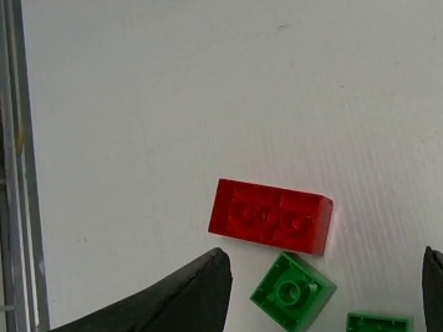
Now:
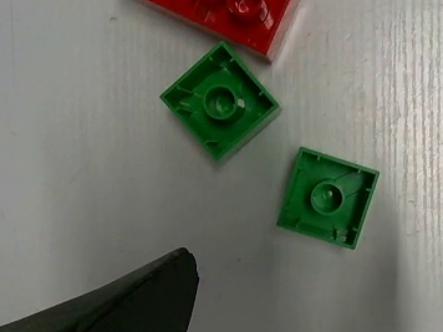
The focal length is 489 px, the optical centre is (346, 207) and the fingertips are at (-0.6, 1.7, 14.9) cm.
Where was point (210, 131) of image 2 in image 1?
[290, 313]
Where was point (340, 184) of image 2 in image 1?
out of view
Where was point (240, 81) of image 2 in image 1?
[302, 274]
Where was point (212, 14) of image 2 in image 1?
[276, 234]
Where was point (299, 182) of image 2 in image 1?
out of view
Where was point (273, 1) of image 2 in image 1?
[310, 217]
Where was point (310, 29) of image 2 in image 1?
[345, 223]
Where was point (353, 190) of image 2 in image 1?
out of view
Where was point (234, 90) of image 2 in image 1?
[296, 282]
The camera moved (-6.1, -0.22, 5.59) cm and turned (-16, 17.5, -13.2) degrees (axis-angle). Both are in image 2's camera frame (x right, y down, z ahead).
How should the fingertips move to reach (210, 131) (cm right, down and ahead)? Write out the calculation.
Same point in image 1: (290, 313)
Lens distortion: small
Corrected for the turn = (290, 313) rotated by (16, -17.5, 13.2) degrees = (122, 143)
Parallax in x = 122 − 210 = -88 px
Pixels from centre = 122 − 346 = -224 px
Depth = (focal length × move right − pixels from centre × move ahead) ÷ parallax = (489 × (-6.1) − (-224) × 5.59) ÷ (-88) = (-2982.9 − (-1252.16)) ÷ (-88) = -1730.74 ÷ (-88) = 19.7 cm
Right of the camera = (x − centre x) × depth ÷ focal length = (210 − 346) × 19.7 ÷ 489 = -5.5 cm
Down from the camera = (y − centre y) × depth ÷ focal length = (131 − 207) × 19.7 ÷ 489 = -3.1 cm
Offset = (right, down, depth) − fingertips = (-5.5, -3.1, 19.7) − (-0.6, 1.7, 14.9) = (-4.9, -4.8, 4.8) cm
Between the fingers? no
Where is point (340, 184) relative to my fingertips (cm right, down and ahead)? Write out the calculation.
Same point in image 1: out of view, so can't triangulate
Estimated depth ≈ 19.0 cm
Right of the camera = (x − centre x) × depth ÷ focal length = (340 − 346) × 19.0 ÷ 489 = -0.2 cm
Down from the camera = (y − centre y) × depth ÷ focal length = (184 − 207) × 19.0 ÷ 489 = -0.9 cm
Offset = (right, down, depth) − fingertips = (-0.2, -0.9, 19.0) − (-0.6, 1.7, 14.9) = (0.4, -2.6, 4.1) cm
Between the fingers? no
